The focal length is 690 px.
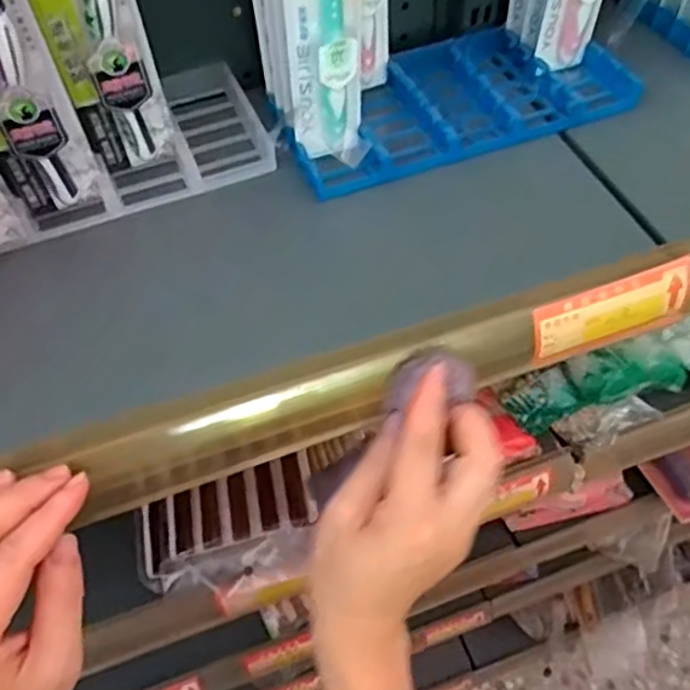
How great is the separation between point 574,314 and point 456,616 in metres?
0.756

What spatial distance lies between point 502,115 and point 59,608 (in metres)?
0.385

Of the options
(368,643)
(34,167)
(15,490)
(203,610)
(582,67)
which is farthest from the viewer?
(203,610)

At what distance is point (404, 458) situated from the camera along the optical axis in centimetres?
33.4

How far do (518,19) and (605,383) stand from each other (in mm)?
281

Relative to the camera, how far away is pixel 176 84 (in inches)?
19.50

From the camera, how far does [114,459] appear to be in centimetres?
32.9

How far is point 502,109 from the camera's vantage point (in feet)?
1.489

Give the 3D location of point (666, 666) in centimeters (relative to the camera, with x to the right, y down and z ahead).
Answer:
(63.4, 63.4, 135.6)

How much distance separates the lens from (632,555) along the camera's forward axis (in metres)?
1.027

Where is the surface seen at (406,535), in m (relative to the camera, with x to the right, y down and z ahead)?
(0.029, 0.089, 0.322)

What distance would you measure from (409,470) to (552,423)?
0.307 metres

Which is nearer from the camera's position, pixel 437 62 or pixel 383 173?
pixel 383 173

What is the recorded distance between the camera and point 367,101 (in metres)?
0.504

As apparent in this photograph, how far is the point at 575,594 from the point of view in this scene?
1.199 metres

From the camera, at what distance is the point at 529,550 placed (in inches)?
31.90

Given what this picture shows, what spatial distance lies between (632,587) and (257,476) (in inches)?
39.50

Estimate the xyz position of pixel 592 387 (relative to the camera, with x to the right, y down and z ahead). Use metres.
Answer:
(0.197, 0.034, 0.547)

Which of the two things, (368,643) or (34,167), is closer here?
(368,643)

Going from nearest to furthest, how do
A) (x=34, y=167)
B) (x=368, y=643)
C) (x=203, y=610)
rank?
1. (x=368, y=643)
2. (x=34, y=167)
3. (x=203, y=610)

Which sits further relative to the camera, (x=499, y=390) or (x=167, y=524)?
(x=499, y=390)

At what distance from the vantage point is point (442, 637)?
100.7 centimetres

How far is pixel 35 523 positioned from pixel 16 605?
34 millimetres
